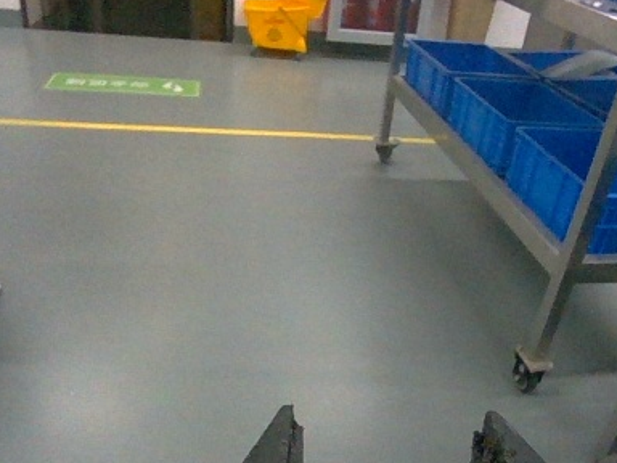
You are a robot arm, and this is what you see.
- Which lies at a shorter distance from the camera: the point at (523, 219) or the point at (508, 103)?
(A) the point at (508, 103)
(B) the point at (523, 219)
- B
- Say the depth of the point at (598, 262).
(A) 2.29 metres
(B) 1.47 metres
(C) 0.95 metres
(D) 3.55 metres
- B
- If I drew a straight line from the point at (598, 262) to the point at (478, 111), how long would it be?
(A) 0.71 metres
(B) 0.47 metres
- A
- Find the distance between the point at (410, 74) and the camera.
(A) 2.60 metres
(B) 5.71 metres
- A
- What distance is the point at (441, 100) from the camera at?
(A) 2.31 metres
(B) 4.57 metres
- A
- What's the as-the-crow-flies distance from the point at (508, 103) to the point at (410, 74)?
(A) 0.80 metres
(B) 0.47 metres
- B
